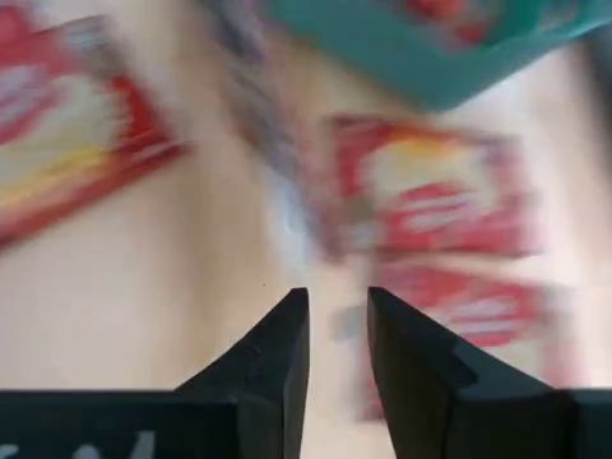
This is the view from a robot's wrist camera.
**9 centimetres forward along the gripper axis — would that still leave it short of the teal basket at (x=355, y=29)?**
yes

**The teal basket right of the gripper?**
yes

